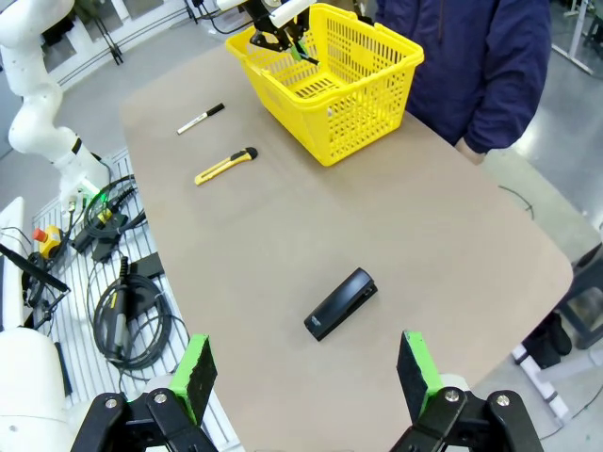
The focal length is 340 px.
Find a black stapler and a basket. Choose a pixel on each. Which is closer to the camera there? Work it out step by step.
Black stapler: at (359, 287), depth: about 45.9 cm
Basket: at (340, 104), depth: about 51.0 cm
Compare the depths: 45.9 < 51.0
Closer: black stapler
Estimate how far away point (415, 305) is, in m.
0.484
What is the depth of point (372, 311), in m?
0.493
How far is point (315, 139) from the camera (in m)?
0.573
